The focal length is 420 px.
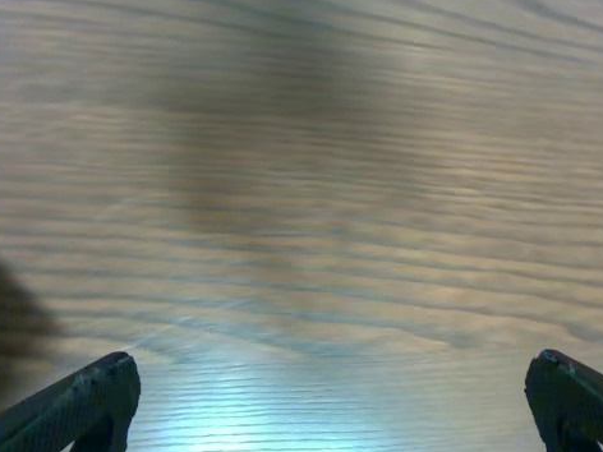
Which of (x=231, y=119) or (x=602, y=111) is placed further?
(x=602, y=111)

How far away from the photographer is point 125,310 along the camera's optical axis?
23.2cm

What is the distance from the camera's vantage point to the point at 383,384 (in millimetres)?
240

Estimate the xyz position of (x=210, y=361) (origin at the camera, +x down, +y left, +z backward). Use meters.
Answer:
(0.075, 0.050, -0.233)

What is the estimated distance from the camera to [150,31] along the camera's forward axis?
248mm

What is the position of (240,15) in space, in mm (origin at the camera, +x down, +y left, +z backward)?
(-127, 36, -253)

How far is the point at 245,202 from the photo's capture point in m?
0.243

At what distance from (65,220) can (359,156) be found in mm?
168

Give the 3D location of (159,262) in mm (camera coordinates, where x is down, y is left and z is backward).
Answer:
(20, 78, -236)

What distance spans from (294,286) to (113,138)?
13.1cm

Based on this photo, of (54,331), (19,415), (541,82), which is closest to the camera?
(19,415)

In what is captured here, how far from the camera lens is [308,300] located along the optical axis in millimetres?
241

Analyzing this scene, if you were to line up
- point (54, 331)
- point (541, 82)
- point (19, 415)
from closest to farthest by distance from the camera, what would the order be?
point (19, 415), point (54, 331), point (541, 82)

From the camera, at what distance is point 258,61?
0.252m

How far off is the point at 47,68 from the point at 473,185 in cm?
25.8

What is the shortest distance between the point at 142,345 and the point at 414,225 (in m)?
0.169

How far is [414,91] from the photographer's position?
25.9 centimetres

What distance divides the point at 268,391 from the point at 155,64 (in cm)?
19.8

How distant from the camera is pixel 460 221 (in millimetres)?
253

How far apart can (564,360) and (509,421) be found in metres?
0.202

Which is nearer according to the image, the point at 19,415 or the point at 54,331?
the point at 19,415

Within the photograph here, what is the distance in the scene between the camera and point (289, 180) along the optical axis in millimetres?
246

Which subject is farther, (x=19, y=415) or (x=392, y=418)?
(x=392, y=418)
